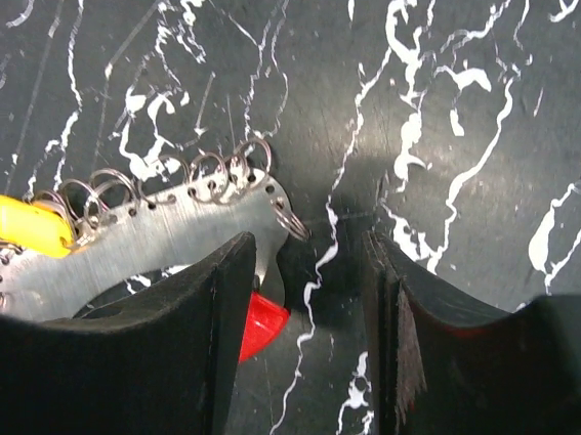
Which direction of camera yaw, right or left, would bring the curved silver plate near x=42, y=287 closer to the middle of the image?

left

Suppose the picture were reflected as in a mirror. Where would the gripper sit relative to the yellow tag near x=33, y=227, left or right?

left

